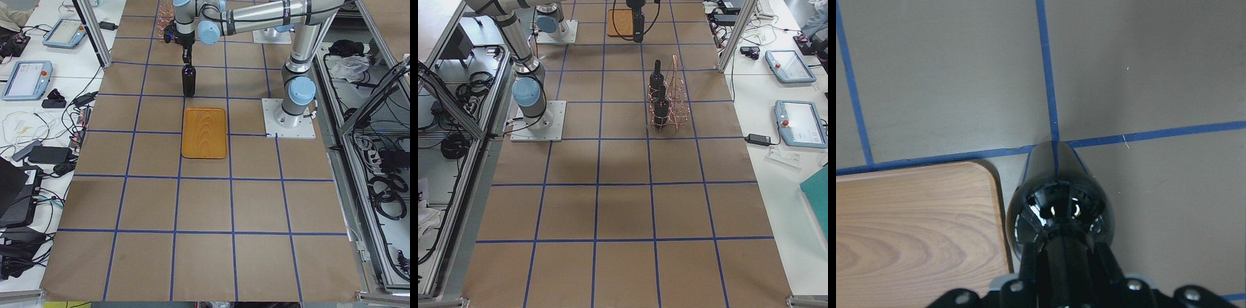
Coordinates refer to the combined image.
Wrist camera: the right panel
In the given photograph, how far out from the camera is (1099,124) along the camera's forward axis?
1.212 ft

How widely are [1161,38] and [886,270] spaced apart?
1.534 feet

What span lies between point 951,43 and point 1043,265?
1.004 feet

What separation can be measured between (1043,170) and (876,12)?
305 mm

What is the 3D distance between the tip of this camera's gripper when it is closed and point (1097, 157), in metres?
0.23

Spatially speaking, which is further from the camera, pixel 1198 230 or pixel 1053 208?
pixel 1198 230

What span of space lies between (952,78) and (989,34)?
0.230 feet

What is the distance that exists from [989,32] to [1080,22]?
0.352 feet

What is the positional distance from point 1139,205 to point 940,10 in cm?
34.4

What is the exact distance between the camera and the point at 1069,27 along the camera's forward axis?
34.9cm

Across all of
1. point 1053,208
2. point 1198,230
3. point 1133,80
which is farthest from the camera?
point 1198,230

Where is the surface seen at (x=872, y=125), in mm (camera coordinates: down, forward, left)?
(-35, 375, 217)

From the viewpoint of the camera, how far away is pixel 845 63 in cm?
36.2

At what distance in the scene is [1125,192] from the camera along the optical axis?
0.39 metres

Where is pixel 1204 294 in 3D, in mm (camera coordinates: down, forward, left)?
(50, 105, -57)

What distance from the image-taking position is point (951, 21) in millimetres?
350

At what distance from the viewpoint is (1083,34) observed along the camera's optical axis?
35.1 centimetres

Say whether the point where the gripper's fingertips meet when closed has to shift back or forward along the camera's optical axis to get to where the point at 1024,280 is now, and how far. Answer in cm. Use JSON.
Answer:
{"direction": "back", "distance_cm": 4.0}

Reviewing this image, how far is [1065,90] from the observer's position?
36.3 centimetres

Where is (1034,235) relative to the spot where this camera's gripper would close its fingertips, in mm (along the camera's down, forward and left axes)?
(-10, 15, 17)

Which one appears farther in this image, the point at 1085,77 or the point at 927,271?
the point at 927,271

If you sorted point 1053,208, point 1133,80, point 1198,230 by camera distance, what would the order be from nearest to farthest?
point 1053,208 < point 1133,80 < point 1198,230

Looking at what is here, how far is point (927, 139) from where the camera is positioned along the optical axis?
37.7 centimetres

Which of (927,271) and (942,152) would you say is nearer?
(942,152)

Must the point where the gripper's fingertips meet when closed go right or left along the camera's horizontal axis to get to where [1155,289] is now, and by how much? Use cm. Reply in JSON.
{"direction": "right", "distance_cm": 3.2}

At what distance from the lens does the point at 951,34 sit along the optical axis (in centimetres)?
35.3

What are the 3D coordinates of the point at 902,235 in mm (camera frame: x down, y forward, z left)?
(110, 398, 190)
